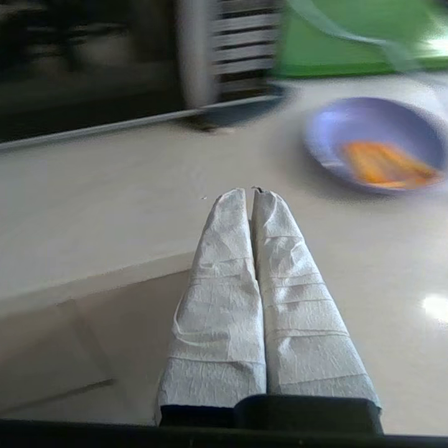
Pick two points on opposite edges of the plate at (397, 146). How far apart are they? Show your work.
Actual size ≈ 19.5 cm
Endpoints: (306, 146), (447, 146)
Size in the image = 447 - 306 = 141 px
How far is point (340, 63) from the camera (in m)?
0.69
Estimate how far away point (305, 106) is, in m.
0.64
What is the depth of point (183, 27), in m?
0.48
